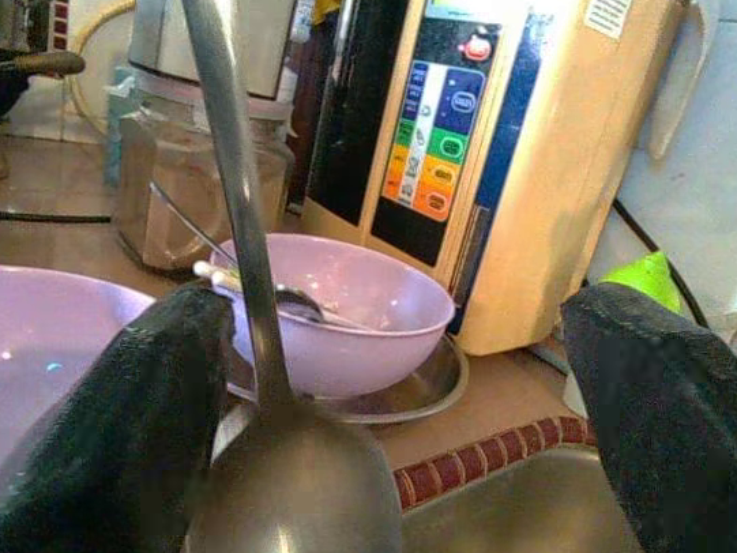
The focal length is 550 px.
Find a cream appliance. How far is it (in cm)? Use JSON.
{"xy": [536, 48], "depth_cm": 30.9}
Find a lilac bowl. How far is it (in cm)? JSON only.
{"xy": [375, 290], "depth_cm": 36.0}
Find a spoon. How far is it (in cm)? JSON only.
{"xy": [296, 519], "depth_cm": 9.4}
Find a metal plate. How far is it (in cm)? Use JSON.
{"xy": [435, 386], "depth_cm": 31.1}
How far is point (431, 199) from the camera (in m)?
0.370
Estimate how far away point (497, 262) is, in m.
0.342
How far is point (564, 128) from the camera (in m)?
0.324
